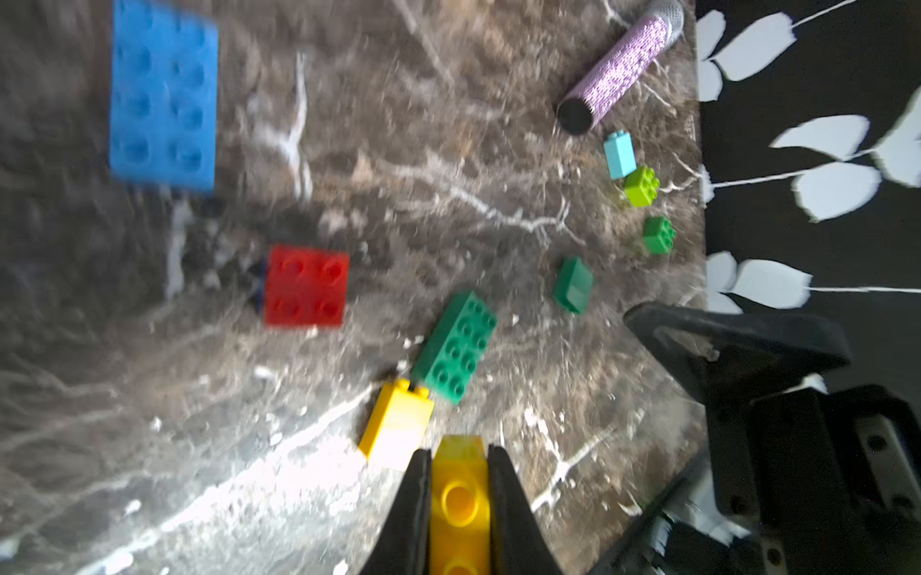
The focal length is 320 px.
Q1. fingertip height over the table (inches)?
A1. The drop is 4.4 inches.

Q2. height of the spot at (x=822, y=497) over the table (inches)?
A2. Its height is 6.8 inches.

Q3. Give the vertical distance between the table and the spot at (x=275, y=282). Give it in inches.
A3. Its height is 1.5 inches.

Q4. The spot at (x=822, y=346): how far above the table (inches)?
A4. Its height is 6.8 inches.

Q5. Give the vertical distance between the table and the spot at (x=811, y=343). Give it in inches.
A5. Its height is 6.7 inches.

